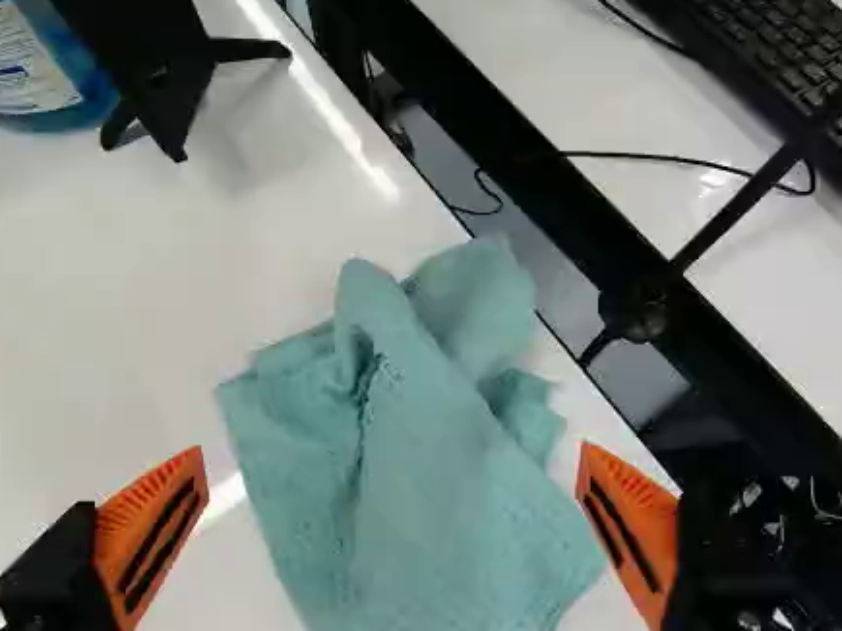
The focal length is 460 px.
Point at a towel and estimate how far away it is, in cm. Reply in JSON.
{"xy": [393, 438], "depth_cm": 21.9}
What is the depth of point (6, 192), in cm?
33.2
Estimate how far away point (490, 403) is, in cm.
25.0
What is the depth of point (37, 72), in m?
0.30
